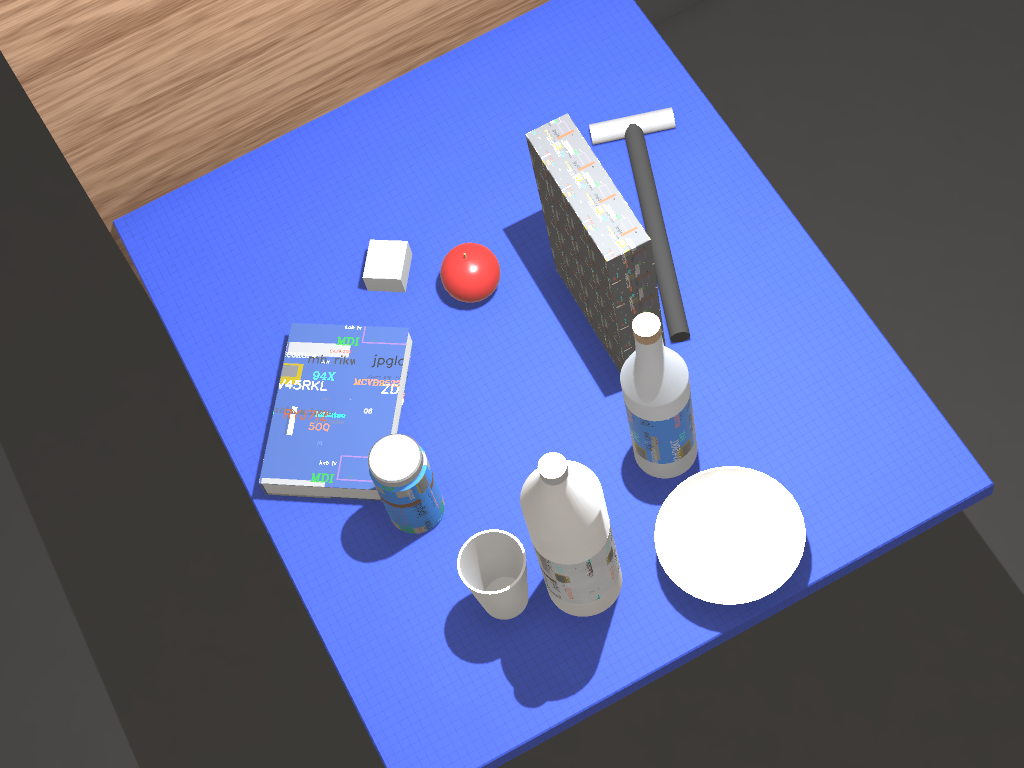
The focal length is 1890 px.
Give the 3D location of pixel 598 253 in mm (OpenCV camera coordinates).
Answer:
(95, -143, 2074)

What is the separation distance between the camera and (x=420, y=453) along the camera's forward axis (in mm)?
2143

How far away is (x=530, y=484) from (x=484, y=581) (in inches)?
10.08

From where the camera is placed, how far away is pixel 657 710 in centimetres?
277.8

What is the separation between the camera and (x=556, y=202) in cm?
216.8

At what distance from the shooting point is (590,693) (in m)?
2.13

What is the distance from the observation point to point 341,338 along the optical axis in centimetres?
235.9

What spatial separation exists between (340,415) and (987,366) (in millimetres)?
1161

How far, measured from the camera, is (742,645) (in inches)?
110.49

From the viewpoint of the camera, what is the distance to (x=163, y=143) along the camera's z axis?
2.46 m

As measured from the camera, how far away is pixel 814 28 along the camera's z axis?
3321 mm

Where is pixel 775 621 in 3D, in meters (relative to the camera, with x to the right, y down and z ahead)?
(0.392, 0.354, 2.817)

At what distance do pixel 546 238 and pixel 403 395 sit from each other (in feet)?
0.92

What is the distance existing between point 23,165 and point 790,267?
1.65m

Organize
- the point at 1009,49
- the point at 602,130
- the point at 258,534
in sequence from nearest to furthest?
the point at 602,130, the point at 258,534, the point at 1009,49

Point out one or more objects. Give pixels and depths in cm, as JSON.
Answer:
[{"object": "bowl", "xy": [729, 535], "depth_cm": 219.4}, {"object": "cup", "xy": [495, 571], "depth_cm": 219.6}]

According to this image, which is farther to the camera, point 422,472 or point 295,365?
point 295,365

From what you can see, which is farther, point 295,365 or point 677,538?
point 295,365
